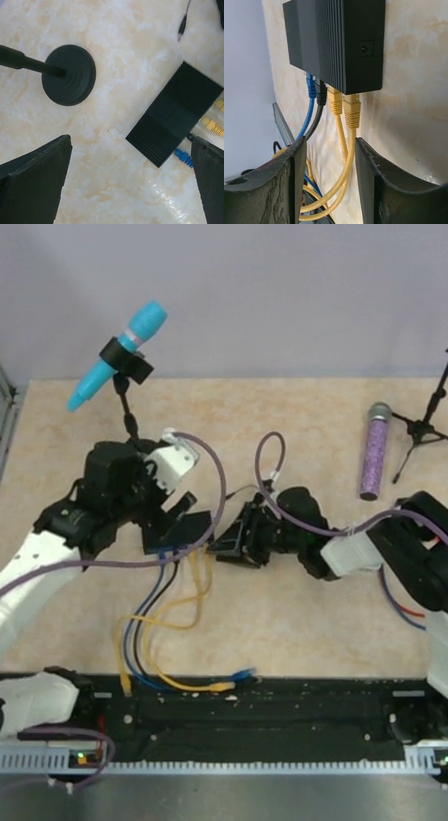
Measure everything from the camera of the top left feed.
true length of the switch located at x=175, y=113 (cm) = 13.7
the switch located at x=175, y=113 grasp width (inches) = 2.5
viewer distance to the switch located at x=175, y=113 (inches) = 11.1
